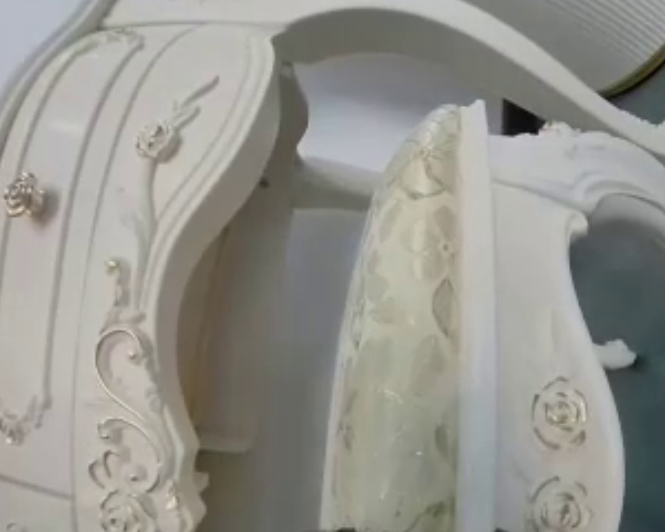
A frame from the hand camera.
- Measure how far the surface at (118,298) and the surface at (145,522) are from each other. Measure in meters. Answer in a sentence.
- The surface at (145,522) lies at a distance from the surface at (118,298) of about 0.142 m.
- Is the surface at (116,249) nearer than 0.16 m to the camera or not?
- no
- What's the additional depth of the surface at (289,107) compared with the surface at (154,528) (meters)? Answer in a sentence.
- From the viewpoint, the surface at (289,107) is farther than the surface at (154,528) by approximately 0.280 m.
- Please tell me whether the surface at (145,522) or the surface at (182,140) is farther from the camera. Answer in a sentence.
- Of the surface at (145,522) and the surface at (182,140), the one with the larger depth is the surface at (182,140).
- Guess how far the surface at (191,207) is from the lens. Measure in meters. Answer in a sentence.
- Seen from the camera, the surface at (191,207) lies at a depth of 0.228 m.
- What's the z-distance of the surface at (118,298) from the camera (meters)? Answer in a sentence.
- The surface at (118,298) lies at roughly 0.212 m from the camera.
